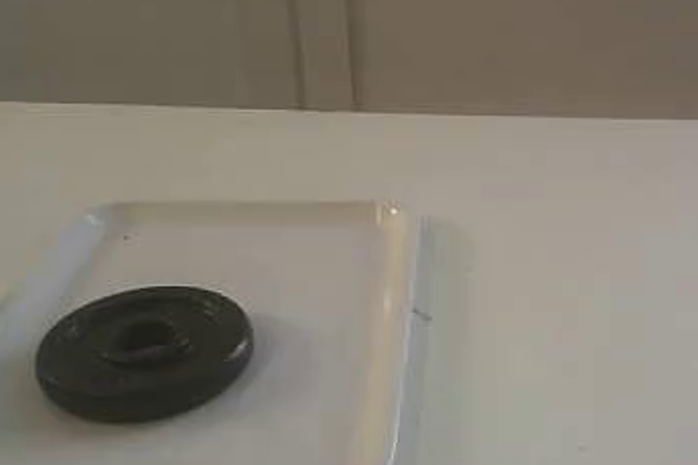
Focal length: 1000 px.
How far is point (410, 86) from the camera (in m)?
0.81
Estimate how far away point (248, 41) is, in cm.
79.1
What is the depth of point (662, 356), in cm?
43.5
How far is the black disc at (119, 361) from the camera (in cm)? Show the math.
Real size ≈ 8.8 cm
Edge pixels: (40, 381), (250, 328)
Size in the image = √((250 − 40)² + (381 − 328)²) = 217 px
Distance = focal length × real size ÷ size in the image = 1000 × 8.8 ÷ 217 = 40.6 cm
